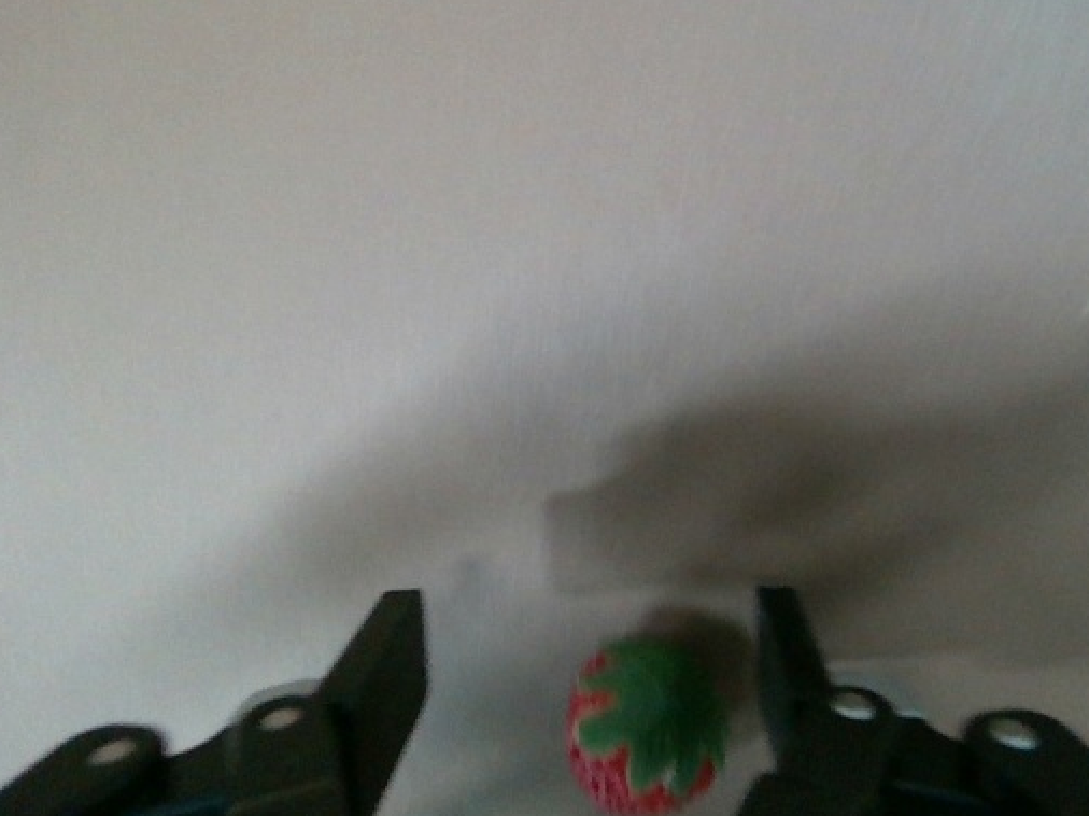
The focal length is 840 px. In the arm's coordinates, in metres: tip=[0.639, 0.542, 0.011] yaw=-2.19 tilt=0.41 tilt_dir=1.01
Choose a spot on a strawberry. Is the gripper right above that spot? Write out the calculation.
Strawberry: pixel (646, 713)
Where the gripper would land: (599, 610)
Gap right in the image ≈ 0.016 m
Gap up in the image ≈ -0.009 m
Image right, in the arm's axes = (cos(yaw), sin(yaw)) = (cos(-2.19), sin(-2.19)) = (-0.580, -0.814)
Image up, in the arm's axes = (-sin(yaw), cos(yaw)) = (0.814, -0.580)
Move = gap right * image right + gap up * image up = 0.016 * (-0.580, -0.814) + (-0.009) * (0.814, -0.580) = (-0.017, -0.008) m
Goal = tip + move = (0.639, 0.542) + (-0.017, -0.008) = (0.622, 0.534) m
Distance to move = sqrt((-0.017)^2 + (-0.008)^2) = 0.019 m
Lined up (within 0.02 m)? 0.019 < 0.02, so yes
